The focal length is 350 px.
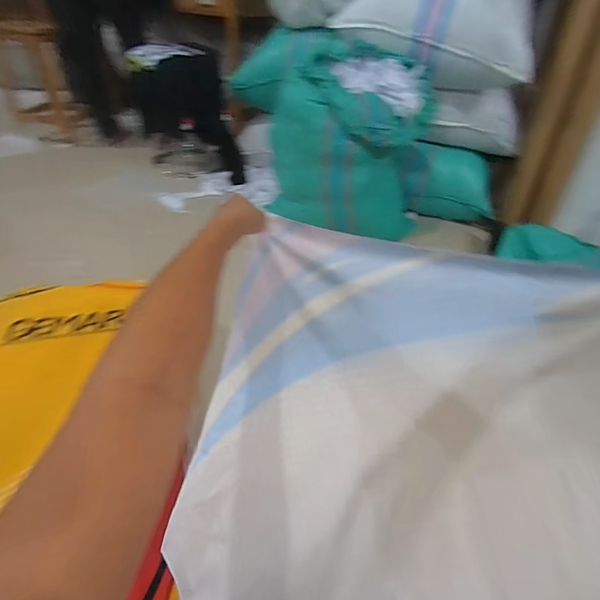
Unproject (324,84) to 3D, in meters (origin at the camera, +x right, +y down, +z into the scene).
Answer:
(0.079, -0.688, 1.109)

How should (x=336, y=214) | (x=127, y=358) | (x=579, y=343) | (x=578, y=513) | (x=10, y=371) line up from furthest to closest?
(x=336, y=214)
(x=10, y=371)
(x=579, y=343)
(x=578, y=513)
(x=127, y=358)

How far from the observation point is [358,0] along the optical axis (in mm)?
1334

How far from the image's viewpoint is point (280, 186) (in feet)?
4.752

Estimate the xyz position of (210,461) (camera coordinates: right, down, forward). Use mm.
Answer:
(-127, 228, 493)

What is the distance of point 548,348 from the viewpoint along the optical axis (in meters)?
0.503

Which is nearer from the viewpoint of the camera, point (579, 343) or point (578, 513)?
point (578, 513)

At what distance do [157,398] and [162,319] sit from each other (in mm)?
59

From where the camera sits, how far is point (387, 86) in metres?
1.196

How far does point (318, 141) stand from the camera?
1224 millimetres

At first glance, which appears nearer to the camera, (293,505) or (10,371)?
(293,505)

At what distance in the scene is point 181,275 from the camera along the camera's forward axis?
29.3 centimetres

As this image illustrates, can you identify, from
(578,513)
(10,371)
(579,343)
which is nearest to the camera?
(578,513)

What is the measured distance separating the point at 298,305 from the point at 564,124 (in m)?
1.451

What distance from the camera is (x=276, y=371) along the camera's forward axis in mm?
539

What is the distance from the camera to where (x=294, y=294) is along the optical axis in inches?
21.56

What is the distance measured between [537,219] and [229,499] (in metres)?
1.644

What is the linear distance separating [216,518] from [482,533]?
344mm

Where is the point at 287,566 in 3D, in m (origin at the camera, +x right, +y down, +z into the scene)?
(-0.016, 0.342, 0.446)

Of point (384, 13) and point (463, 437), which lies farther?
point (384, 13)

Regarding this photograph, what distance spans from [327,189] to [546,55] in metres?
0.997

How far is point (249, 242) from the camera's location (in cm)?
54.2

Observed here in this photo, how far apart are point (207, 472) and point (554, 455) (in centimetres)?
46.8
